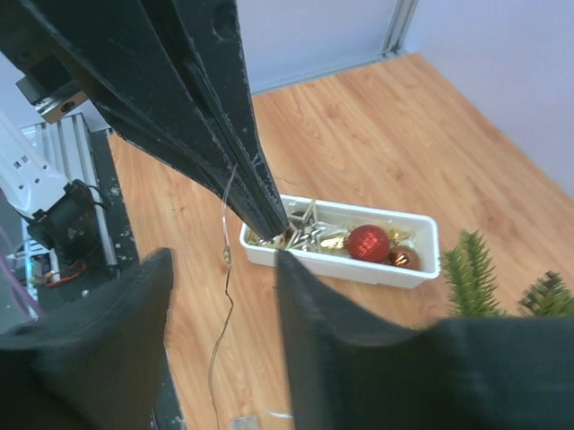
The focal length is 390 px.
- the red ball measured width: 0.058 m.
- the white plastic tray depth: 0.536 m.
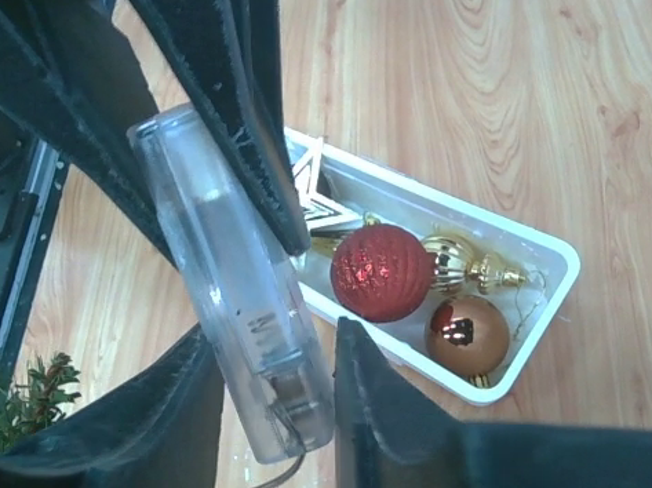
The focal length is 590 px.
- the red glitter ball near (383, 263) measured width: 0.056 m.
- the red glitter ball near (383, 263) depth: 0.326 m.
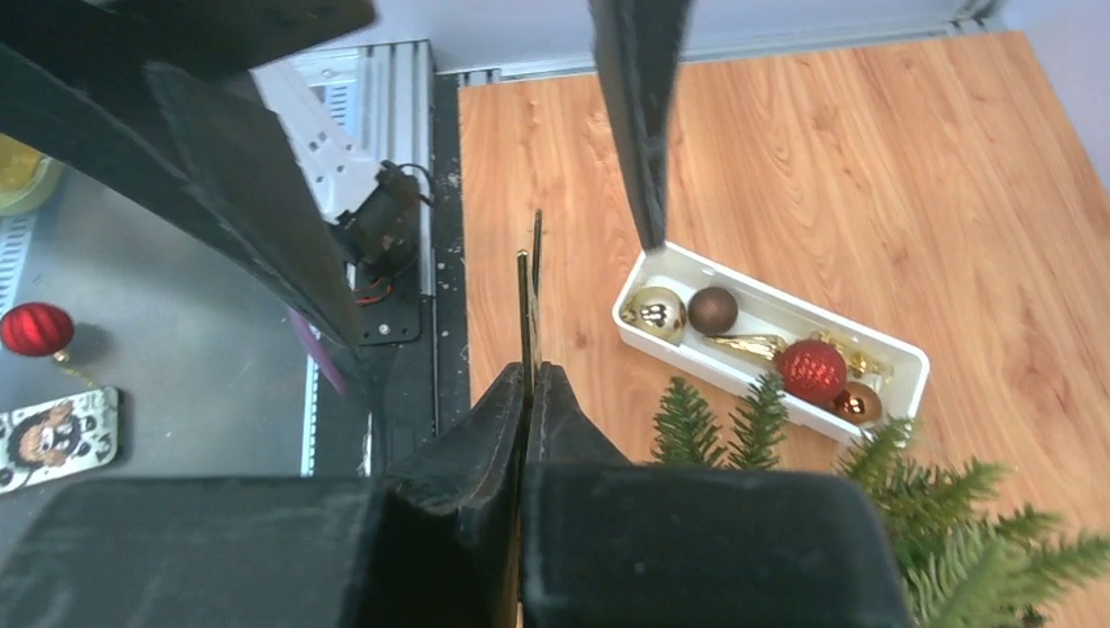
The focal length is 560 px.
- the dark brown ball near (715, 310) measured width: 0.045 m.
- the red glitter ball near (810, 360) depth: 0.479 m.
